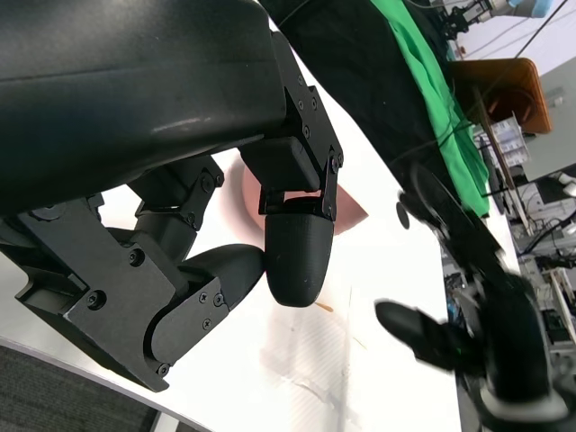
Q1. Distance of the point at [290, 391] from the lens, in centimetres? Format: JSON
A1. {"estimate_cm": 31.5}

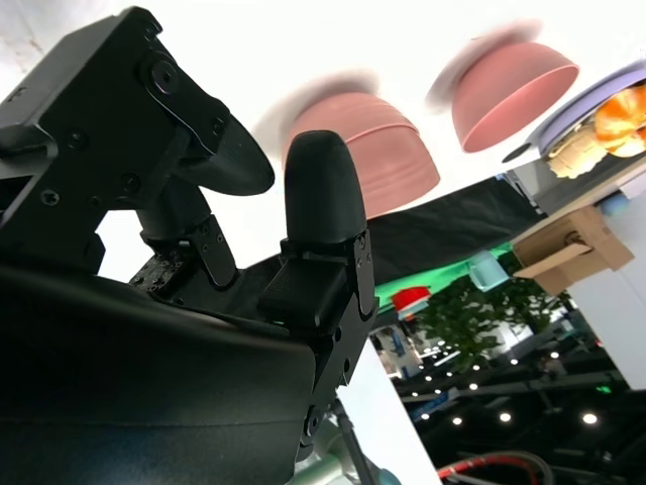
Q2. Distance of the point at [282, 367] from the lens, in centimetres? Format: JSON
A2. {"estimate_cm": 7.9}

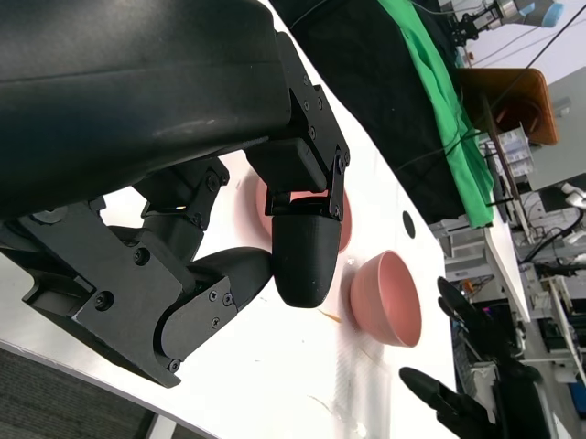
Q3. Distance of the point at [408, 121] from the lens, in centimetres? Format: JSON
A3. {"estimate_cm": 88.5}

